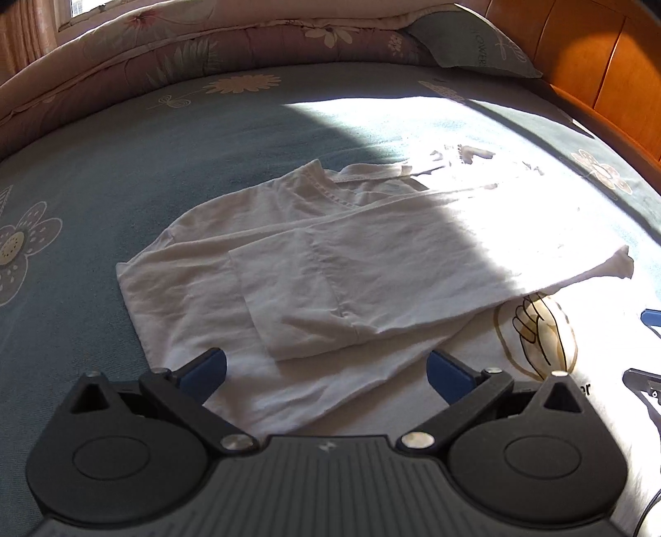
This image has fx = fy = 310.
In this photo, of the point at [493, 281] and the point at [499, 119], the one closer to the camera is the point at [493, 281].
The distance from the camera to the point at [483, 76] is 26.6 inches.
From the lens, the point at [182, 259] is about 7.7 inches away.
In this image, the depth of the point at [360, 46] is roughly 23.6 inches.
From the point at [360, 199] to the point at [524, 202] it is 7.2 inches.
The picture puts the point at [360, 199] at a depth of 10.0 inches.
